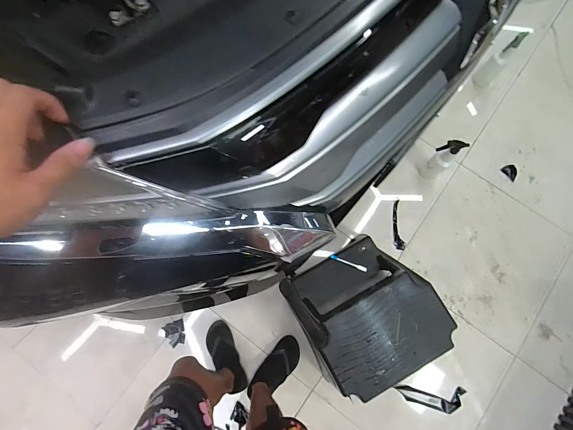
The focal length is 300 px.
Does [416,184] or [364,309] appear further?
[416,184]

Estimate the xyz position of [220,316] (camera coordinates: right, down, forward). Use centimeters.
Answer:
(-26.9, 41.4, 123.3)

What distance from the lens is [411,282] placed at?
92.0 centimetres

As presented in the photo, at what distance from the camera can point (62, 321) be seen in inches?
50.30

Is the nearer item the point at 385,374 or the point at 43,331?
the point at 385,374

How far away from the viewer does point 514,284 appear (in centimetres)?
129.5

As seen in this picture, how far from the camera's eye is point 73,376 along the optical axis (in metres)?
1.259

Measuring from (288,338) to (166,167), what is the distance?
99.8cm

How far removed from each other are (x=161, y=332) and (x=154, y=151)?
44.22 inches

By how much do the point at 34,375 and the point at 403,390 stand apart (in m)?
1.510

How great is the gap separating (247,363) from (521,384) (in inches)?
43.74

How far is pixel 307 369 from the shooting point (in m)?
1.226

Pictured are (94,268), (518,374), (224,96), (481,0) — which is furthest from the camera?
(518,374)

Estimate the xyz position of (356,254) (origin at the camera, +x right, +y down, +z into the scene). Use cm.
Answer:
(26.0, 14.8, 113.3)

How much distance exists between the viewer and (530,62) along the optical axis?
1.517 m

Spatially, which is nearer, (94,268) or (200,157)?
(200,157)

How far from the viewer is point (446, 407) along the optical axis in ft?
3.817

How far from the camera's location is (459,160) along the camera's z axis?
140.6cm

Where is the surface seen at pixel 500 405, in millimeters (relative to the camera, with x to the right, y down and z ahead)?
(863, 767, 1221)

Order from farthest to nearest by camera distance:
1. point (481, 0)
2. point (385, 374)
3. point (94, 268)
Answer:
point (385, 374)
point (94, 268)
point (481, 0)

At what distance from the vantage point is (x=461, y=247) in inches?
52.64

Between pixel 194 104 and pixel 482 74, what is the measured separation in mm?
1624

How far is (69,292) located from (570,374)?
1.832 m
